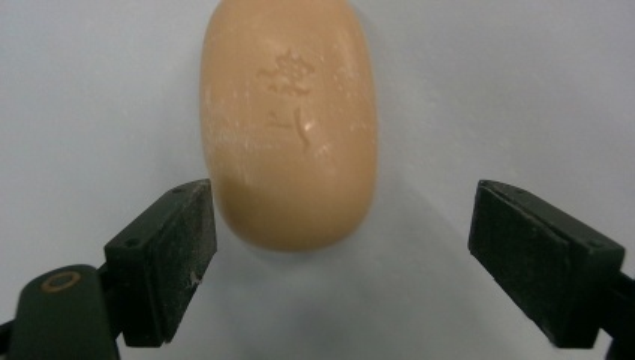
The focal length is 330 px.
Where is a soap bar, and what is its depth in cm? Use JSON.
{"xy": [289, 117], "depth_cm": 9.6}
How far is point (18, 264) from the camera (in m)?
0.122
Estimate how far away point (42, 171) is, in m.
0.122
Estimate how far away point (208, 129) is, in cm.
10.0
